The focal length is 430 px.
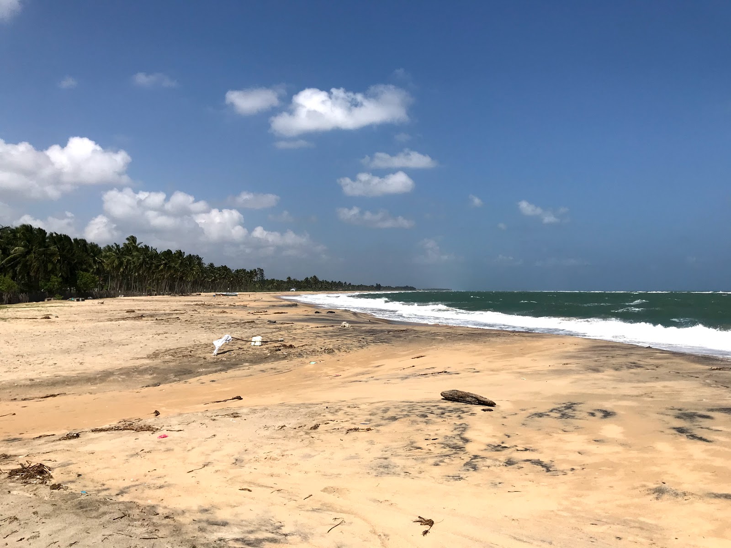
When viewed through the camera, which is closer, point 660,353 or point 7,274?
point 660,353

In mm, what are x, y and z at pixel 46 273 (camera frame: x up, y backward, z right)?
(32, -61000, -44953)

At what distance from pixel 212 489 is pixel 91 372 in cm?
1080

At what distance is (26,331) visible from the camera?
21453mm

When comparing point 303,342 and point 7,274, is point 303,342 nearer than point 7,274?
Yes

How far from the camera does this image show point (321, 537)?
4.23m

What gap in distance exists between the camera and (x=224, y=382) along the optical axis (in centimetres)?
1322

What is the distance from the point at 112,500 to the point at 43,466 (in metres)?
1.76

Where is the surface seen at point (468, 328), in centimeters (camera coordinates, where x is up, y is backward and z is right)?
(-403, -3225, 767)

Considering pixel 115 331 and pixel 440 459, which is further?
pixel 115 331

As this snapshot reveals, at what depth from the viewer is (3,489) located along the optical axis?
17.0ft

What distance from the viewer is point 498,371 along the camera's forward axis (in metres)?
13.7

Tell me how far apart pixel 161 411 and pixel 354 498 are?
6.45m

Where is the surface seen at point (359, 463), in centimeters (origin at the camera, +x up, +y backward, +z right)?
(-272, -620, -9)

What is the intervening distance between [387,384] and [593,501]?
23.8 ft

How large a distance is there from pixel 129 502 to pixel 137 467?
126 centimetres

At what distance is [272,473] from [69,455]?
3.22 meters

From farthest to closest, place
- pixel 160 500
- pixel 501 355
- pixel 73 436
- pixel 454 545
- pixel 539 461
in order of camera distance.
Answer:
pixel 501 355 → pixel 73 436 → pixel 539 461 → pixel 160 500 → pixel 454 545

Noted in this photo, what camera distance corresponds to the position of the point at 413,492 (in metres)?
5.29

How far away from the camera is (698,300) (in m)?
74.0

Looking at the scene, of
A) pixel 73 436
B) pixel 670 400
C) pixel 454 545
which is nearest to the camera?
pixel 454 545

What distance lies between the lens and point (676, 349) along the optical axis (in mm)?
21609

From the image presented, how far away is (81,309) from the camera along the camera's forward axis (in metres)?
39.1
